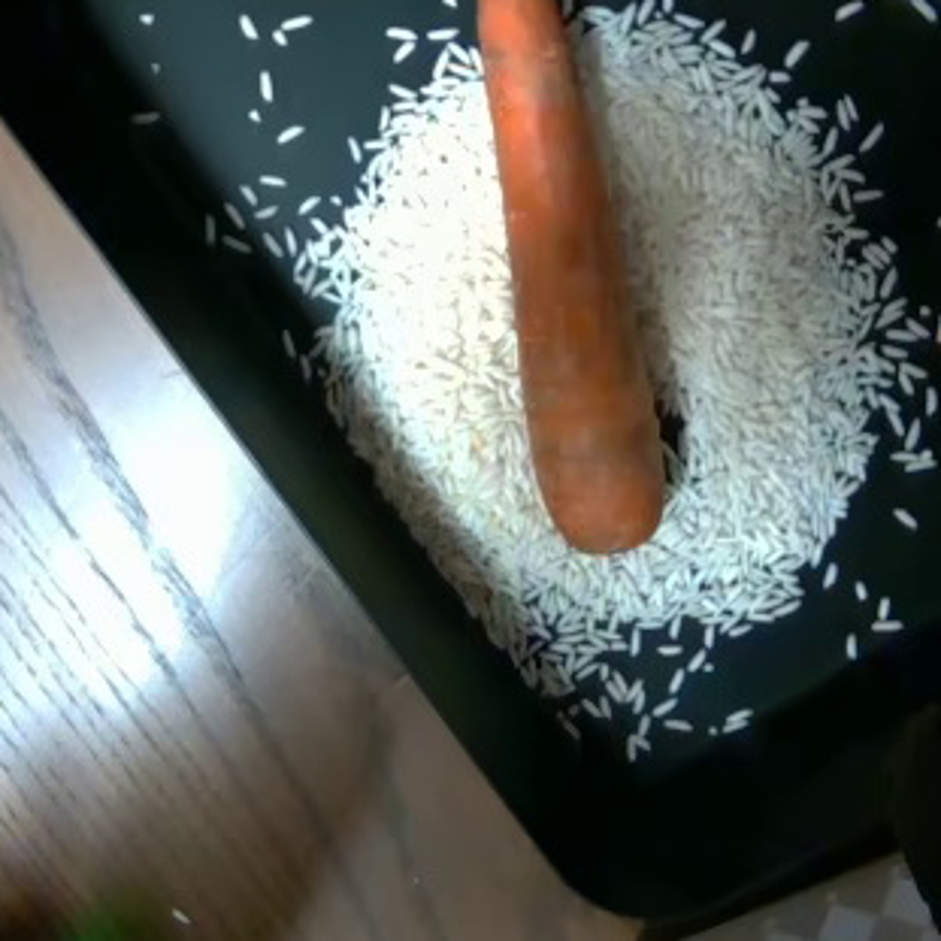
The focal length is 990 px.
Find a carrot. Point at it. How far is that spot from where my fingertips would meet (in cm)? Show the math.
Where the fingertips would meet: pixel (412, 763), depth ≈ 9.5 cm
Carrot: pixel (585, 385), depth ≈ 20.6 cm
Forward = object depth - fingertip depth = 20.6 - 9.5 = 11.1 cm
Right of the fingertips ≈ 3.5 cm
Down from the fingertips ≈ -4.0 cm
Straight-line distance = √(forward² + right² + down²) = √(11.1² + 3.5² + (-4.0)²) = 12.3 cm
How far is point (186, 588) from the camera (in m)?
0.257
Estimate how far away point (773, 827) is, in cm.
22.4
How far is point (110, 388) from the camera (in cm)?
24.8
